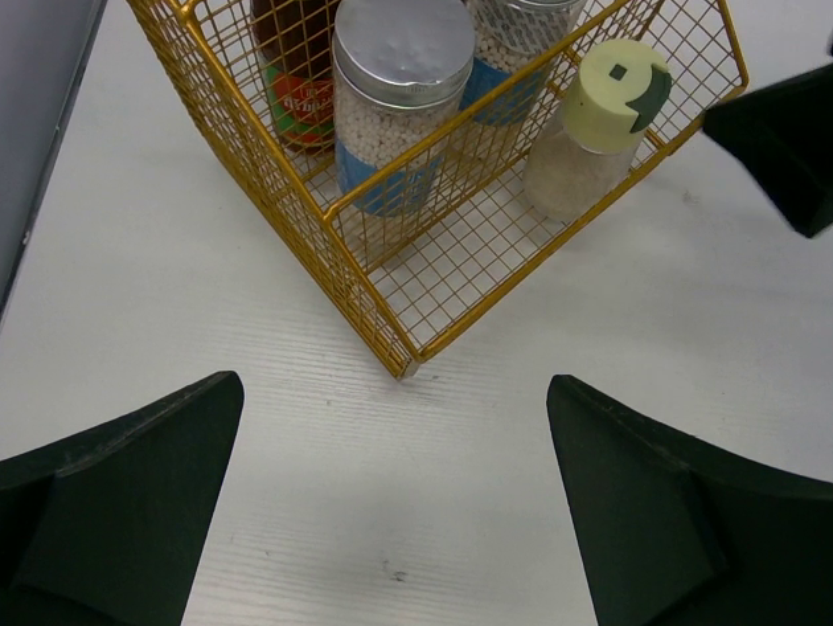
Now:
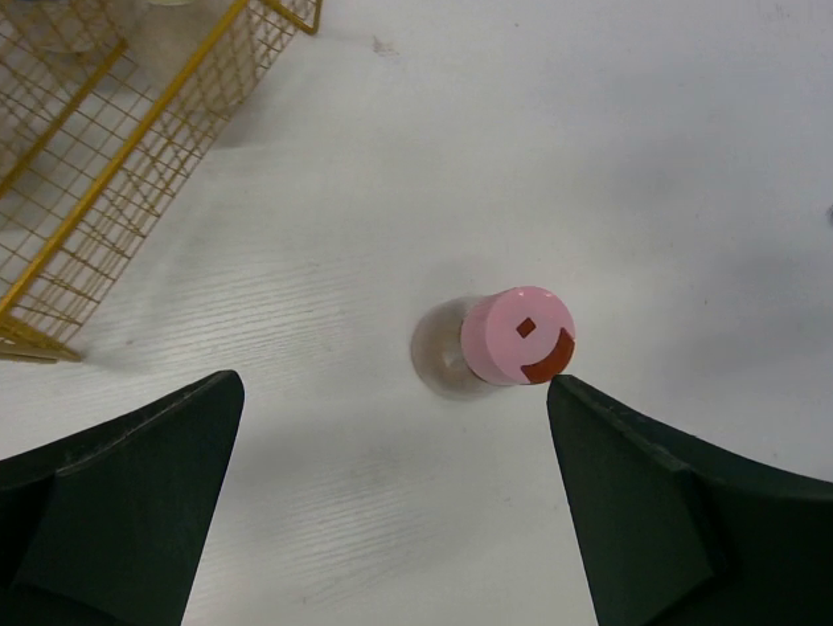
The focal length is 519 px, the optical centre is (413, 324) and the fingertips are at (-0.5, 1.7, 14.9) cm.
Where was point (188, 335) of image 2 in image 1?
[479, 386]
